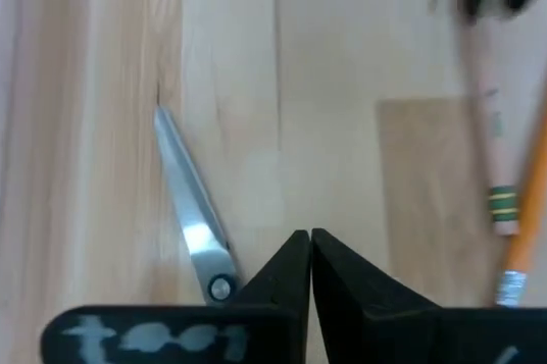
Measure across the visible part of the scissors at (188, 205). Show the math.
Real size ~ 1.5 cm
Edge pixels: (174, 210), (208, 199)
Size in pixels = sqrt((208 - 174)**2 + (210 - 199)**2) = 36 px
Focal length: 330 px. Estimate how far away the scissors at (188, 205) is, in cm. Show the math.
Depth = focal length * real size / size in pixels = 330 * 1.5 / 36 = 13.8 cm
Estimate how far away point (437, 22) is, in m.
0.157
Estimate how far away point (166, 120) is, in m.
0.145
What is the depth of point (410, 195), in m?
0.142
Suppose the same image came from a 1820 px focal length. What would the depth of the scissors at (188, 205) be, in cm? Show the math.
Depth = focal length * real size / size in pixels = 1820 * 1.5 / 36 = 75.8 cm
